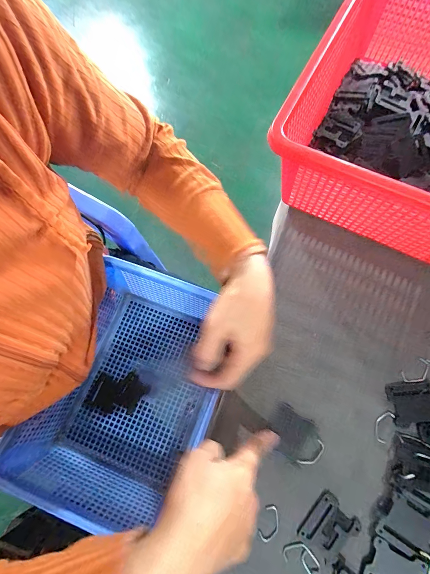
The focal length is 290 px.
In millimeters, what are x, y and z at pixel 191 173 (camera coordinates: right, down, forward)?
(-24, -118, 299)

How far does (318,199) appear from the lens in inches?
13.95

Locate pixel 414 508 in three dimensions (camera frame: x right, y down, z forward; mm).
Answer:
(196, 218, 282)

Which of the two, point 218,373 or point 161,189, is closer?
point 218,373

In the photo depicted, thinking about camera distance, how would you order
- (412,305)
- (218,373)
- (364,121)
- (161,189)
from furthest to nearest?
(364,121) > (412,305) > (161,189) > (218,373)

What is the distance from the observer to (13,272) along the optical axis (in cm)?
19.8

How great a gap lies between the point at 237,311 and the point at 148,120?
215 mm

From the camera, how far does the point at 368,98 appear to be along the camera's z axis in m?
0.429

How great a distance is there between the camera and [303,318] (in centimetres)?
35.5

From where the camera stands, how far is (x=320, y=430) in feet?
1.038

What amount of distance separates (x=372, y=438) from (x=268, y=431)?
114 millimetres

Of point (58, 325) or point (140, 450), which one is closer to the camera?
point (58, 325)

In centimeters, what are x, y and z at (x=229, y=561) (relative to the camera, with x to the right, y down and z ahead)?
(1.1, 20.6, 21.6)

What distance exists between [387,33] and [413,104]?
1.489ft

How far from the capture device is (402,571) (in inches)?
10.67

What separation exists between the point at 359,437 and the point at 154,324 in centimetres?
32.8

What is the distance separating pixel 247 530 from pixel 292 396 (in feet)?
0.451

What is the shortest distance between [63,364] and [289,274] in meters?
0.282

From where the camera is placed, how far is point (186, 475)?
21.8 centimetres

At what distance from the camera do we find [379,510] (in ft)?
0.942

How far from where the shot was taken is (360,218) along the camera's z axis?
1.147 feet

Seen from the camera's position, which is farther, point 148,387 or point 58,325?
point 148,387

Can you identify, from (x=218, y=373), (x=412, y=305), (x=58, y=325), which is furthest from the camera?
(x=412, y=305)
